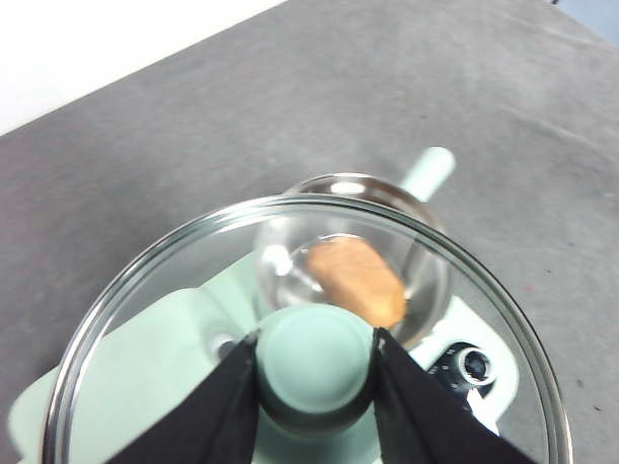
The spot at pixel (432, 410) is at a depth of 81 mm.
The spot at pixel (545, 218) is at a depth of 555 mm.
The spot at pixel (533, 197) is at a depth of 569 mm.
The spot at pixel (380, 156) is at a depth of 576 mm.
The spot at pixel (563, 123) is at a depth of 633 mm.
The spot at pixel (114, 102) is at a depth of 571 mm.
